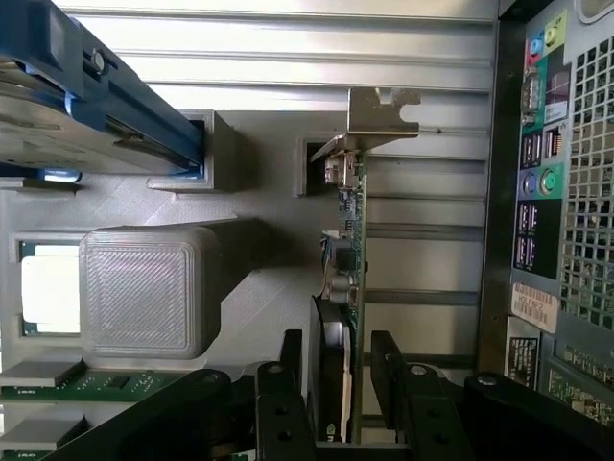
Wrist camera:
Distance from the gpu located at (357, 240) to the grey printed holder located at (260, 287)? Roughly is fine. ~9 cm
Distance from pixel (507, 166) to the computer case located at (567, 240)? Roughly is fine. ~6 cm
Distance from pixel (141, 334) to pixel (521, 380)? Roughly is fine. ~21 cm
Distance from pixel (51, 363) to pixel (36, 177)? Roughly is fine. ~11 cm
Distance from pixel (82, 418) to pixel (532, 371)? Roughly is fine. ~27 cm
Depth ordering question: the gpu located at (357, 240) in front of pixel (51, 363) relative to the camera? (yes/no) yes
